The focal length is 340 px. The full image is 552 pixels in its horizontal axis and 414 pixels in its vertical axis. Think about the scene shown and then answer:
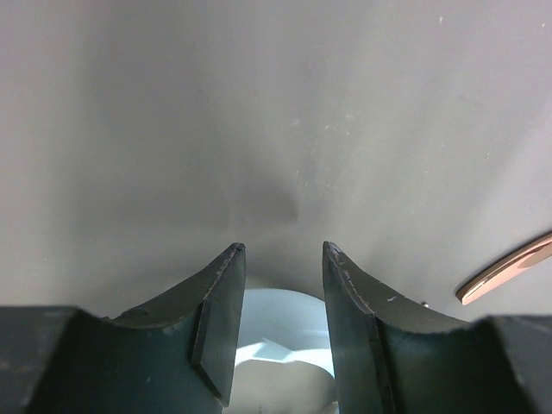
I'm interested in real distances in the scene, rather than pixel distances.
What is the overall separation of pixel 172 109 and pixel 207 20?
1.35 inches

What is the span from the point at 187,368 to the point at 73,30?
113 mm

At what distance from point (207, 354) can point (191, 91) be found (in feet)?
0.307

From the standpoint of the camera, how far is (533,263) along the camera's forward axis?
218 millimetres

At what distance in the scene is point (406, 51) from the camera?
0.140 meters

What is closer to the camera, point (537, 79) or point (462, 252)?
point (537, 79)

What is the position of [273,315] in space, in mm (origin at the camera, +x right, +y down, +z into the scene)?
(-3, 50, 156)

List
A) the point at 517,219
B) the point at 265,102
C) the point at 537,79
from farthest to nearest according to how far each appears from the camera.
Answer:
1. the point at 517,219
2. the point at 537,79
3. the point at 265,102

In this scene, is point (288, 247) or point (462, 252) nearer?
point (288, 247)

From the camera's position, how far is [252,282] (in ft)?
0.582

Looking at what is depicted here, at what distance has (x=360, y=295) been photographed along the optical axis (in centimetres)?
8.9

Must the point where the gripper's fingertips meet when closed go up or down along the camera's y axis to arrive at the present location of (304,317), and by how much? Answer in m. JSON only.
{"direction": "down", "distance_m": 0.034}

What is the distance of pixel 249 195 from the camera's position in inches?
6.04

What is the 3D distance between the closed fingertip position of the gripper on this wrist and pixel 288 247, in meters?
0.023

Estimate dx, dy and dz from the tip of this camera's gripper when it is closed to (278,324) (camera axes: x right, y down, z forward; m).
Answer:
(-0.002, 0.034, 0.005)

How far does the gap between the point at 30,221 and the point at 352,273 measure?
0.129 metres

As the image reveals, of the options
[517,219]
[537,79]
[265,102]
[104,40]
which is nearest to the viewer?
[104,40]

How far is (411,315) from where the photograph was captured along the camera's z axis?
72 millimetres

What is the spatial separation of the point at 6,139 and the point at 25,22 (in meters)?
0.041

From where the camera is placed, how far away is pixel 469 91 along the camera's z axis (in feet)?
0.508

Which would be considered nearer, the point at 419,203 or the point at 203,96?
the point at 203,96

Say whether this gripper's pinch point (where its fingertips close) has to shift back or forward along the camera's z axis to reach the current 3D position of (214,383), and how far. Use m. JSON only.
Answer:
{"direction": "back", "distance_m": 0.059}

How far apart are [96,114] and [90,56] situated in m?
0.020

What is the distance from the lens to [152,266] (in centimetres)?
15.9

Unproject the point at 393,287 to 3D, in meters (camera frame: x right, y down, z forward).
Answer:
(0.069, 0.049, 0.205)

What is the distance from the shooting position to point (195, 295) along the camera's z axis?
89mm

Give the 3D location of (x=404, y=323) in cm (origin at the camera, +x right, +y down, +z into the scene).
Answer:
(2.4, 2.3, 6.5)
